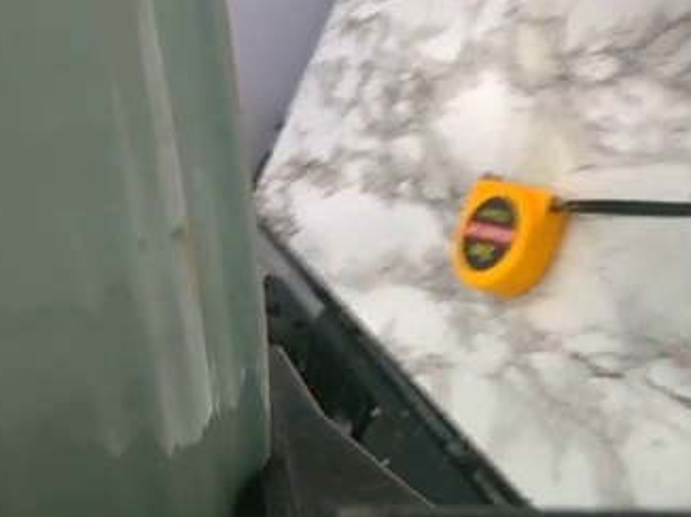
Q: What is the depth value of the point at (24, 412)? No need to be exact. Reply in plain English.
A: Roughly 6 cm.
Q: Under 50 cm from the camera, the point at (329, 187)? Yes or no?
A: No
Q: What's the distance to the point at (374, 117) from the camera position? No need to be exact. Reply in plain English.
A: 61 cm or so.
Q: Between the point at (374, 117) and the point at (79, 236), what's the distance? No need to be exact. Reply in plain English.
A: 56 cm
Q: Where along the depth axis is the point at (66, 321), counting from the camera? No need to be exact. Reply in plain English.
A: The point at (66, 321) sits about 6 cm away.
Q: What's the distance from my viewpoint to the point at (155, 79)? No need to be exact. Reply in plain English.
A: I'd estimate 7 cm.
